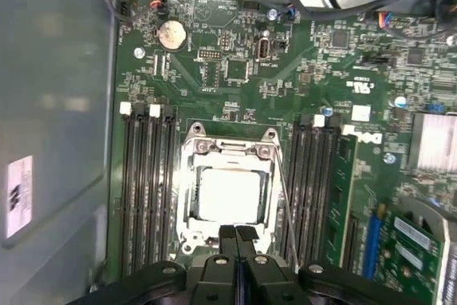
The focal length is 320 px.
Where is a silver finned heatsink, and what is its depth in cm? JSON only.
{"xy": [442, 141], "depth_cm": 22.8}
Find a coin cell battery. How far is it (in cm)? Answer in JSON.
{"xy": [172, 36], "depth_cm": 22.8}
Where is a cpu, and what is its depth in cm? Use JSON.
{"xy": [230, 194], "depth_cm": 23.7}
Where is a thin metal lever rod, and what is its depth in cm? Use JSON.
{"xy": [284, 194], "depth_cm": 24.4}
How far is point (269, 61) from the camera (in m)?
0.237
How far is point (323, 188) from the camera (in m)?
0.243
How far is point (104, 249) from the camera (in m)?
0.248
